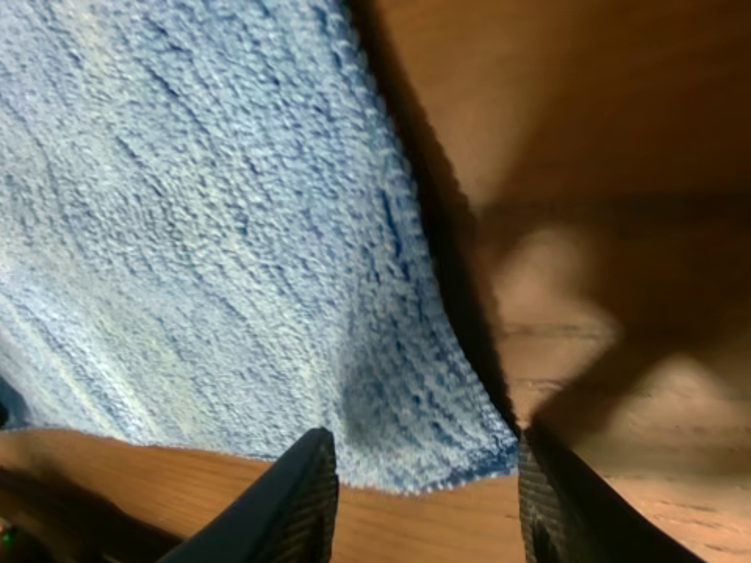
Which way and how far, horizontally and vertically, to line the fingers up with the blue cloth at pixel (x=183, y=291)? 0.058 meters to the left, then 0.018 meters up
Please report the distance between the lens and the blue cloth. 0.122 meters
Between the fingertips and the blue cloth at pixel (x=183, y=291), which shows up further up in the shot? the blue cloth at pixel (x=183, y=291)
